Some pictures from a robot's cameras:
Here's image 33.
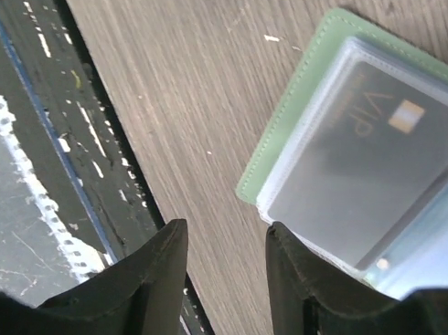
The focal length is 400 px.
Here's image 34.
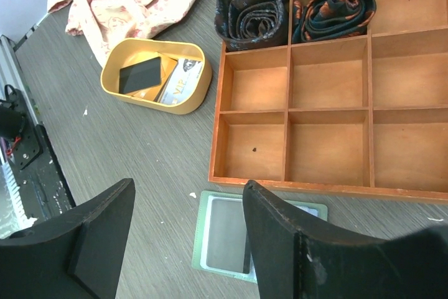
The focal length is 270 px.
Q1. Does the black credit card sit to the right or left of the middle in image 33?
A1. Right

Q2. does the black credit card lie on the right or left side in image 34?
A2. Left

